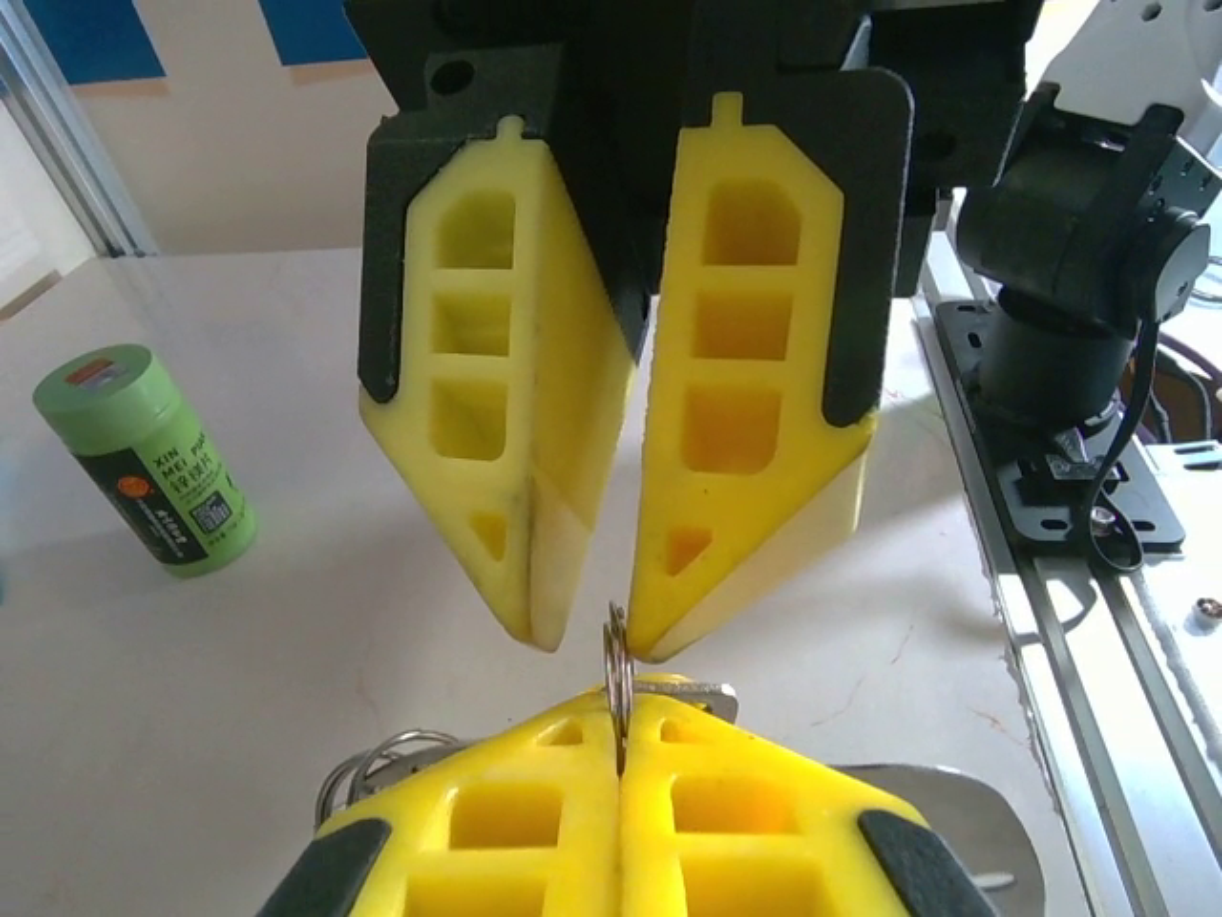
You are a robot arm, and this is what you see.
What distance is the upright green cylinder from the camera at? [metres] 0.326 metres
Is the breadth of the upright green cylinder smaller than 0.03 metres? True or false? False
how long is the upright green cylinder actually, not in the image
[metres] 0.116 metres
